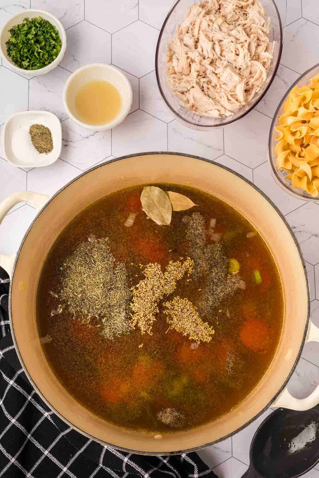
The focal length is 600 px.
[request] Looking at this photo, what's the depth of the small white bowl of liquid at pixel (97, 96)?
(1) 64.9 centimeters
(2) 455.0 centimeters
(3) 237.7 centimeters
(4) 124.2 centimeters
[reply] 1
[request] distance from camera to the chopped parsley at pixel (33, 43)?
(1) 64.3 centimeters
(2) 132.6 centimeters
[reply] 1
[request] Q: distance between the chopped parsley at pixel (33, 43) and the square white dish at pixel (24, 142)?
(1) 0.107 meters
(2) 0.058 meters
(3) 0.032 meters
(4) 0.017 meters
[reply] 1
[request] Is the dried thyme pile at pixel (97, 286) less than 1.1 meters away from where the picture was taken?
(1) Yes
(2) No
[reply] 1
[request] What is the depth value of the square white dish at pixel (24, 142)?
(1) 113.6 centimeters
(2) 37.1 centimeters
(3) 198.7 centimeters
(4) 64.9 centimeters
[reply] 4
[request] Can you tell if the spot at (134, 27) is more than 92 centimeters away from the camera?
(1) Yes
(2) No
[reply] 2
